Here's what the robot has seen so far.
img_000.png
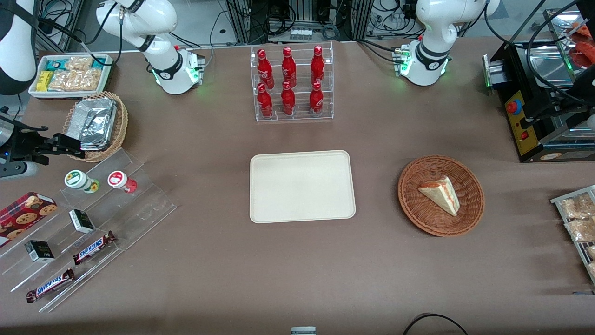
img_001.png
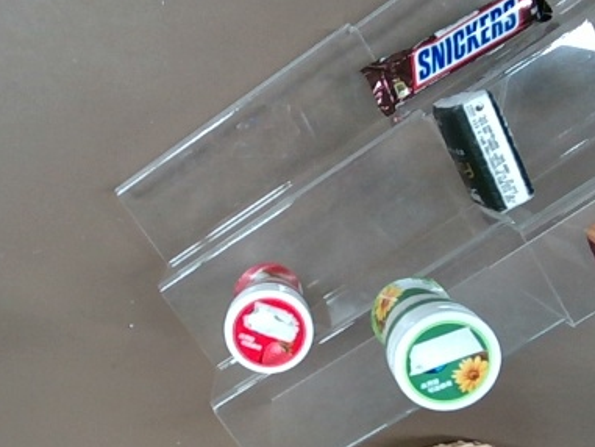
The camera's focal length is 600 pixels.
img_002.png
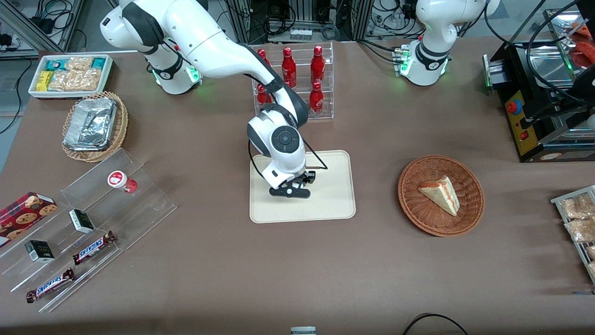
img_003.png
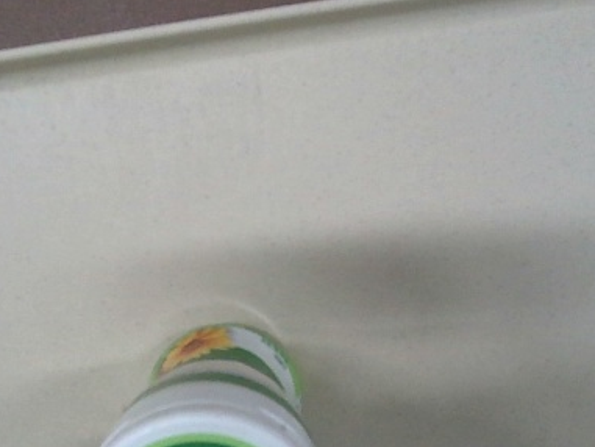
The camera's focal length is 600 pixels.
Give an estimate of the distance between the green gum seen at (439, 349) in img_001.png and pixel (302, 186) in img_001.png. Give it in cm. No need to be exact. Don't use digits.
twenty-five centimetres
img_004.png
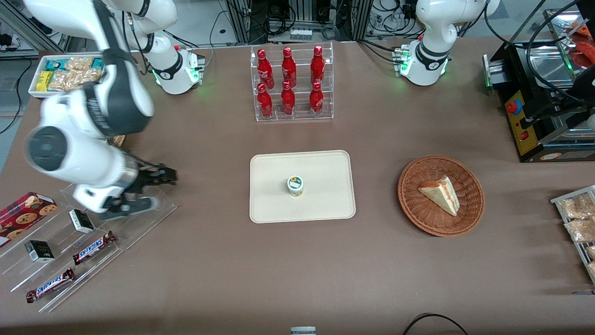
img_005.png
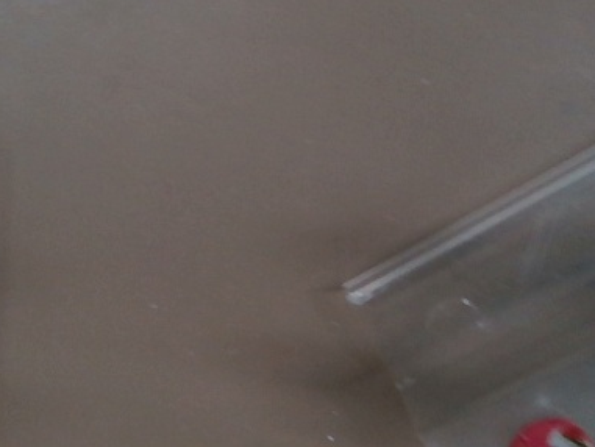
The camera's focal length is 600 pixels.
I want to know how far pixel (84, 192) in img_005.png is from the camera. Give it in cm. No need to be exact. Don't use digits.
forty-three centimetres
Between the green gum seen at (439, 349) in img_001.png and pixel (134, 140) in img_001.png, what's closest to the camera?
the green gum seen at (439, 349) in img_001.png
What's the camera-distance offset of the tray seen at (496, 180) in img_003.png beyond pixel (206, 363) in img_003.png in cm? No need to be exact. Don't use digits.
five centimetres
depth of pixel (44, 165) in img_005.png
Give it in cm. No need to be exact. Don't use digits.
forty-three centimetres
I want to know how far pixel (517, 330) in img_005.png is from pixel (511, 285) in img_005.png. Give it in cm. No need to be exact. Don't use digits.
four centimetres
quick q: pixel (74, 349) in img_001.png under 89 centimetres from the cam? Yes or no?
yes
